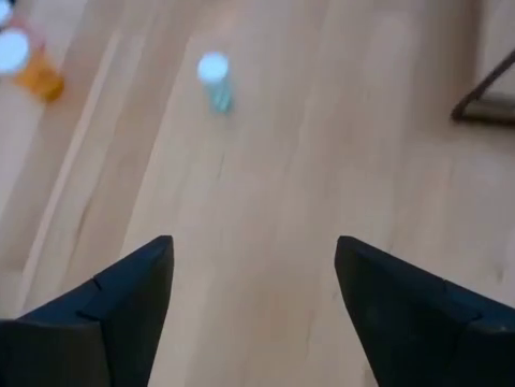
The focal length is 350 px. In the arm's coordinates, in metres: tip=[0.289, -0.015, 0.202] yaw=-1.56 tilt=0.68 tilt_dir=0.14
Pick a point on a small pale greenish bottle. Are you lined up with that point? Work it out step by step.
Small pale greenish bottle: at (212, 66)
Where the gripper would land if lowered straight down: (260, 292)
Gap right in the image: about -0.033 m
Gap up in the image: about 0.185 m
Image right, in the arm's axes = (cos(yaw), sin(yaw)) = (cos(-1.56), sin(-1.56)) = (0.011, -1.000)
Image up, in the arm's axes = (-sin(yaw), cos(yaw)) = (1.000, 0.011)
Move = gap right * image right + gap up * image up = -0.033 * (0.011, -1.000) + 0.185 * (1.000, 0.011) = (0.185, 0.035) m
Goal = tip + move = (0.289, -0.015) + (0.185, 0.035) = (0.474, 0.020) m
Length of the move = sqrt(0.185^2 + 0.035^2) = 0.188 m
Lined up (within 0.02 m)? 0.188 >= 0.02, so no
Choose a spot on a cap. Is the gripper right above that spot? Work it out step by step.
Cap: at (8, 53)
Where the gripper would land if lowered straight down: (260, 292)
Gap right in the image: about -0.234 m
Gap up in the image: about 0.223 m
Image right, in the arm's axes = (cos(yaw), sin(yaw)) = (cos(-1.56), sin(-1.56)) = (0.011, -1.000)
Image up, in the arm's axes = (-sin(yaw), cos(yaw)) = (1.000, 0.011)
Move = gap right * image right + gap up * image up = -0.234 * (0.011, -1.000) + 0.223 * (1.000, 0.011) = (0.220, 0.236) m
Goal = tip + move = (0.289, -0.015) + (0.220, 0.236) = (0.509, 0.221) m
Length of the move = sqrt(0.220^2 + 0.236^2) = 0.323 m
Lined up (within 0.02 m)? 0.323 >= 0.02, so no
